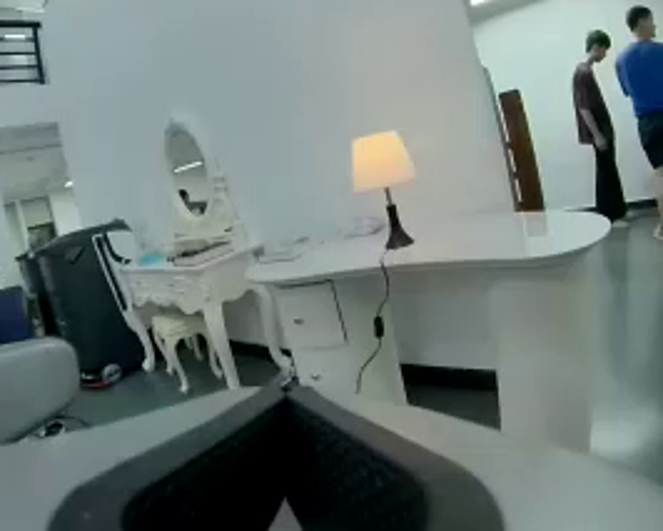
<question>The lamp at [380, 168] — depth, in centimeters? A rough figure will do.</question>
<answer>approximately 110 cm</answer>
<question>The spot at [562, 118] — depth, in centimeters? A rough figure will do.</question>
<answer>approximately 323 cm</answer>
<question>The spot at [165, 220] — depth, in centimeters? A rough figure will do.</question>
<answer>approximately 247 cm</answer>
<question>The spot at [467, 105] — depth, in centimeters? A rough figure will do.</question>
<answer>approximately 127 cm</answer>
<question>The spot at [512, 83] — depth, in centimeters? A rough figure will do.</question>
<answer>approximately 334 cm</answer>
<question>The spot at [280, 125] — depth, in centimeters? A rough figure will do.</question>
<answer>approximately 172 cm</answer>
